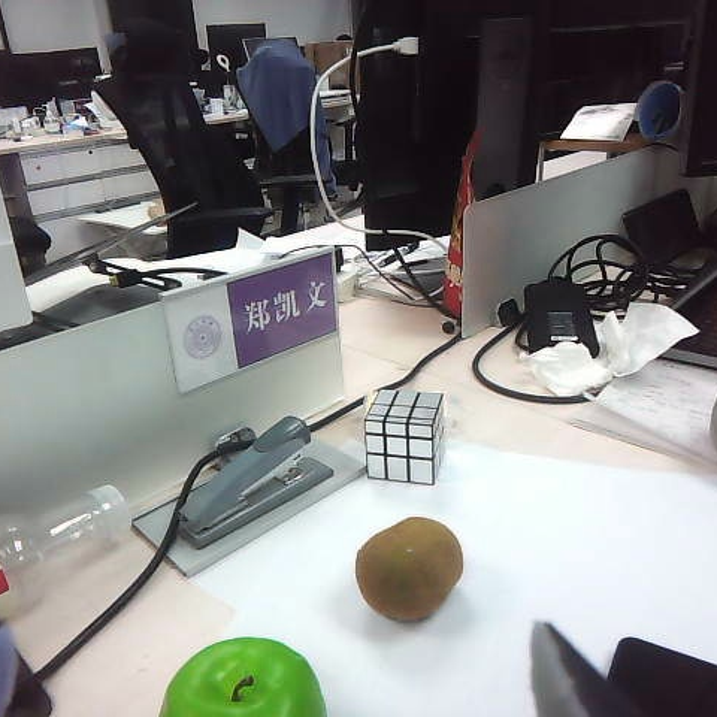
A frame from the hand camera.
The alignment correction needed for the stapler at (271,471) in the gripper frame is 0.04 m left and 0.26 m down.
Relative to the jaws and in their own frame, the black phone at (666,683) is 0.19 m right, 0.25 m down and 0.17 m forward.
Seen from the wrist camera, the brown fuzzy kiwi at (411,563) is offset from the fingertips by 0.05 m right.
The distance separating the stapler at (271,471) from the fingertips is 0.44 m.
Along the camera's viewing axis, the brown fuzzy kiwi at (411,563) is 0.41 m out.
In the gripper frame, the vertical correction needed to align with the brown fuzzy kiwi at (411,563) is 0.23 m down.
